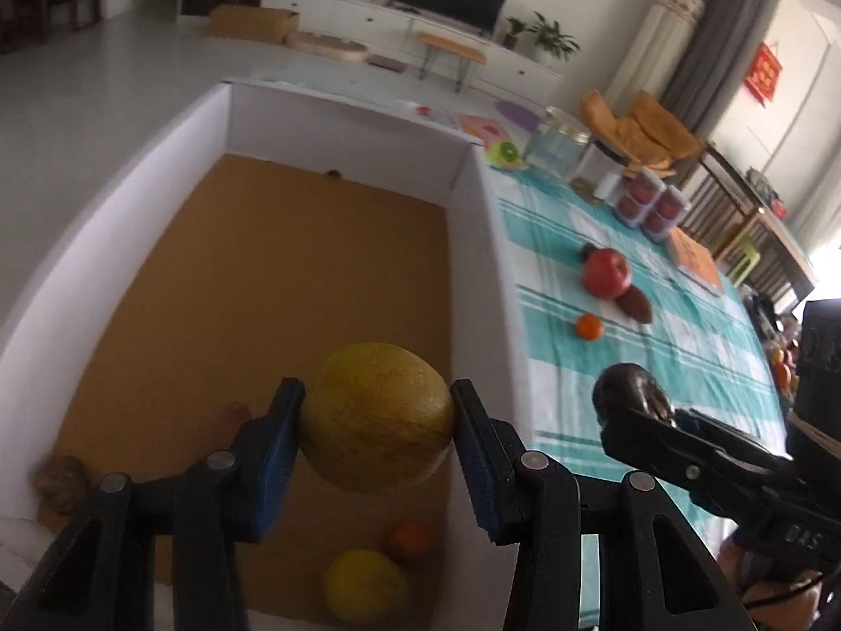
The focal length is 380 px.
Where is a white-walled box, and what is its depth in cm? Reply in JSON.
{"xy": [477, 253], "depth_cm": 31.3}
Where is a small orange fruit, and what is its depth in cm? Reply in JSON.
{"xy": [410, 541], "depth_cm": 19.4}
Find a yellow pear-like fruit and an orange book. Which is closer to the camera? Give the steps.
Yellow pear-like fruit: pixel (376, 416), depth ~ 9.1 cm
Orange book: pixel (696, 263), depth ~ 60.5 cm
Compare the depths: 9.1 < 60.5
Answer: yellow pear-like fruit
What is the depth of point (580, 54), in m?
2.16
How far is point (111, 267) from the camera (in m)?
0.23
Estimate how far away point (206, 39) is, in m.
2.11
